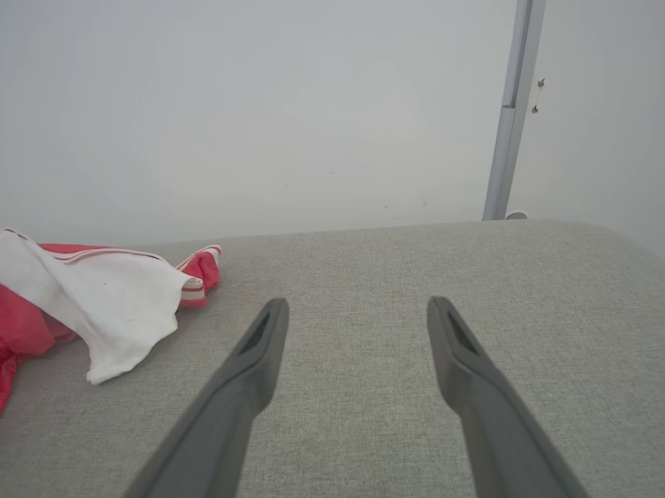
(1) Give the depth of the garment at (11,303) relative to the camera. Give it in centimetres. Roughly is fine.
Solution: 25
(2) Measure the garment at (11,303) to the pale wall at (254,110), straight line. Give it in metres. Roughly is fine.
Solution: 0.37
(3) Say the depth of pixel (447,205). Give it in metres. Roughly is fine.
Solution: 0.59
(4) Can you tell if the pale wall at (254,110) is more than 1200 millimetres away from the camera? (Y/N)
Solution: N.
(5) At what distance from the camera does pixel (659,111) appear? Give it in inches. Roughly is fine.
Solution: 22
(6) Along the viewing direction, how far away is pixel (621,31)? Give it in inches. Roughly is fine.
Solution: 19
